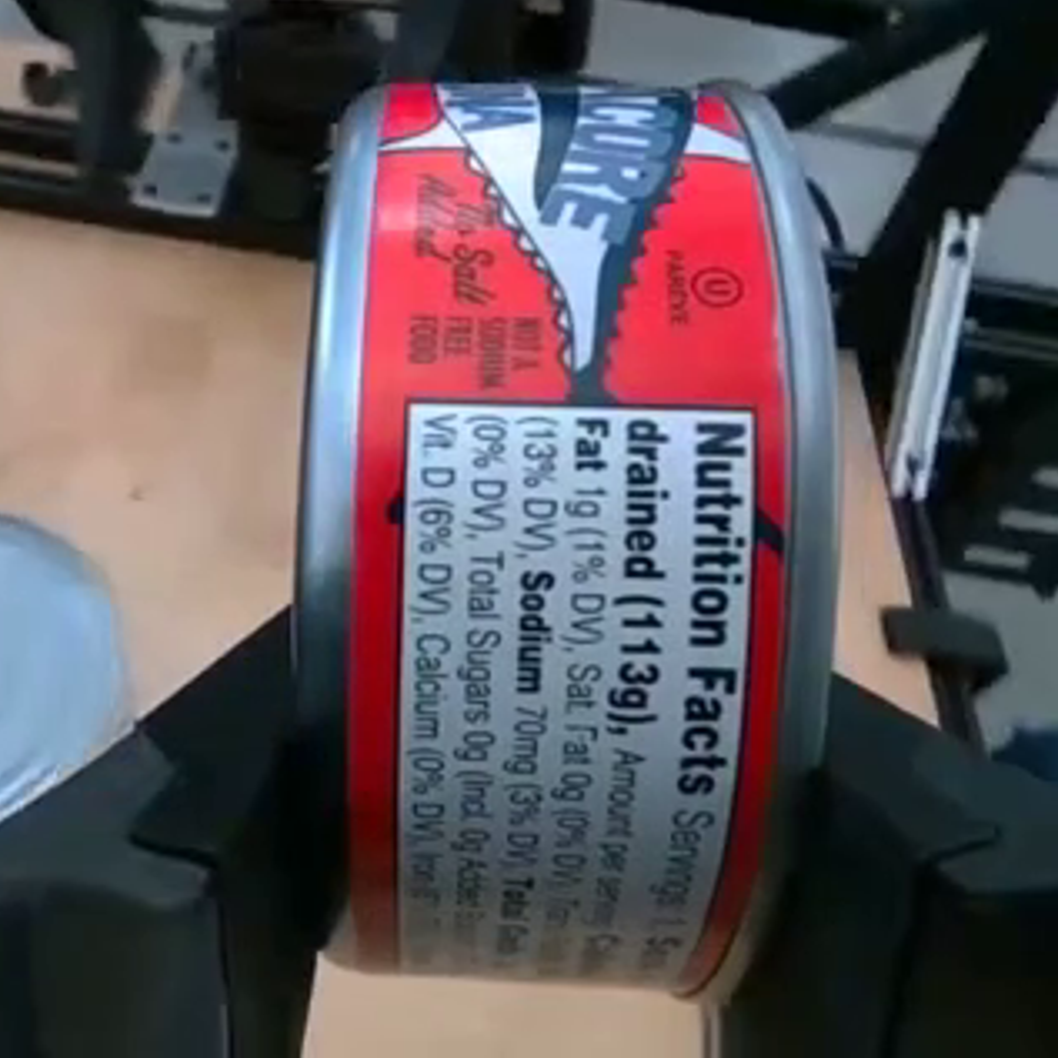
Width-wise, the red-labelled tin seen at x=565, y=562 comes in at 4 cm.
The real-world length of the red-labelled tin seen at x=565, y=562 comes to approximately 7 cm.
